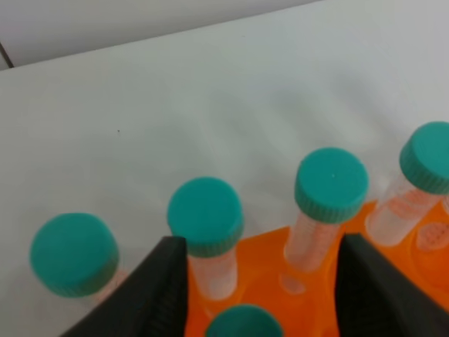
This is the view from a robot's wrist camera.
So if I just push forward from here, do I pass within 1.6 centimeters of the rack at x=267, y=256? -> no
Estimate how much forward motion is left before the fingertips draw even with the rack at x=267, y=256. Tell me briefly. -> Roughly 4.5 centimeters ahead of the tips.
